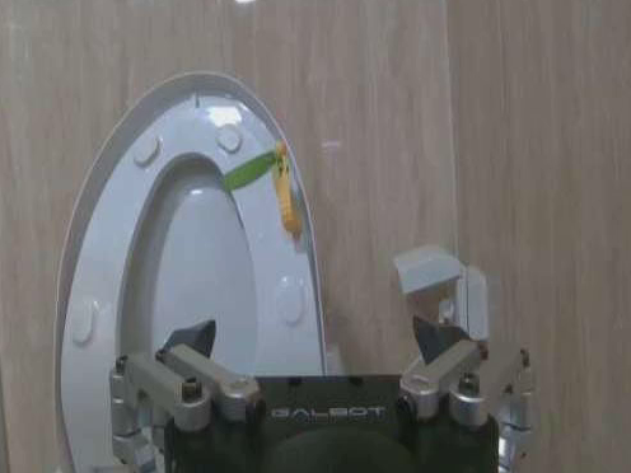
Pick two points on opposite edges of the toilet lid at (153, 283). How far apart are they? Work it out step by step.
Real size ≈ 38.3 cm
Edge pixels: (59, 289), (315, 273)
Size in the image = sqrt((315 - 59)^2 + (289 - 273)^2) = 256 px
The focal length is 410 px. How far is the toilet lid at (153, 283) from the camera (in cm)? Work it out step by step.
Distance = focal length * real size / size in the image = 410 * 38.3 / 256 = 61.3 cm
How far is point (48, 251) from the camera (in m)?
0.925
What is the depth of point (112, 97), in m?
0.920
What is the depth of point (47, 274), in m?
0.925
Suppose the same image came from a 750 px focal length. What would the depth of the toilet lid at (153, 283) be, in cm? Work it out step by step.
Distance = focal length * real size / size in the image = 750 * 38.3 / 256 = 112.2 cm
